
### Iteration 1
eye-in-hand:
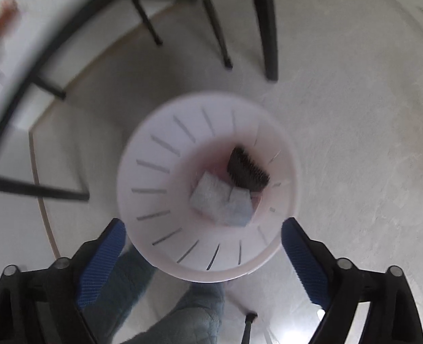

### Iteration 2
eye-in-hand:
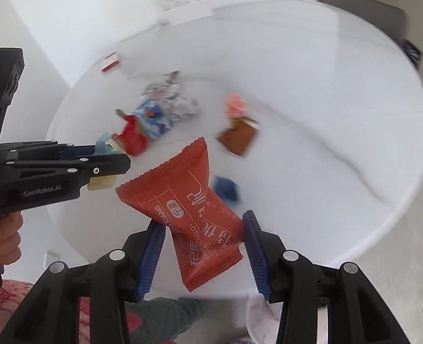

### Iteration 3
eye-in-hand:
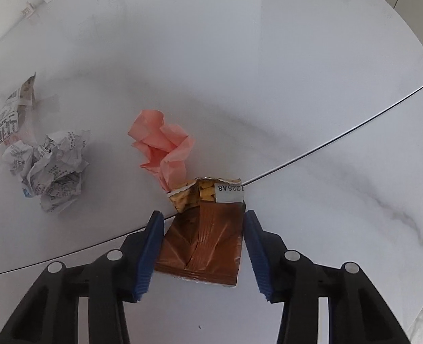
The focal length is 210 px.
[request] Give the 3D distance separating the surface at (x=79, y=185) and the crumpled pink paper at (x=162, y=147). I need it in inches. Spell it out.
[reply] Three inches
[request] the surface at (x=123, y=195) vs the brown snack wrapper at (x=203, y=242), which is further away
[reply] The surface at (x=123, y=195)
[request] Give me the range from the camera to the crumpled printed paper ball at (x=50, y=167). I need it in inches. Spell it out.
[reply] Four inches
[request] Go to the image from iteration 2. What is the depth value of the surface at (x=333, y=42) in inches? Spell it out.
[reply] Sixteen inches
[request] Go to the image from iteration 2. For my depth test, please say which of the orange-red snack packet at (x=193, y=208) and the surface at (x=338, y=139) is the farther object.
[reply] The surface at (x=338, y=139)
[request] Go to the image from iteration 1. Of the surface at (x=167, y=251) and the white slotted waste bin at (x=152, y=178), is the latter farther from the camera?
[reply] Yes
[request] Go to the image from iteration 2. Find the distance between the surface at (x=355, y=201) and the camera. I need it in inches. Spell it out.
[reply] Nine inches
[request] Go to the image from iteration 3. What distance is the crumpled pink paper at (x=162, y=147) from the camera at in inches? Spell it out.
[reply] Five inches
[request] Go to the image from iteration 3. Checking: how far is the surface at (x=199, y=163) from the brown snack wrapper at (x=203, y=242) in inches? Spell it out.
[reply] Two inches
